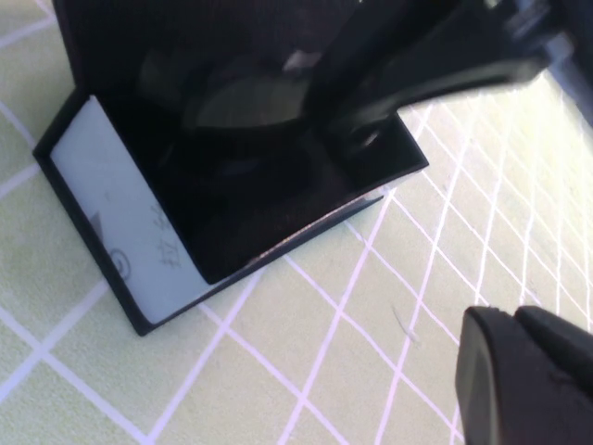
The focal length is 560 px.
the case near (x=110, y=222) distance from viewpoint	6.5 inches
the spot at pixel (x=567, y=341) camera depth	3.6 inches
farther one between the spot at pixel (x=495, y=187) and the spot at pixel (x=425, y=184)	the spot at pixel (x=495, y=187)
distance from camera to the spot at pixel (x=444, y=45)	6.4 inches
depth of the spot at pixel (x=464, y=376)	4.5 inches
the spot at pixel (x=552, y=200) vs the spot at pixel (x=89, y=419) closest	the spot at pixel (x=89, y=419)
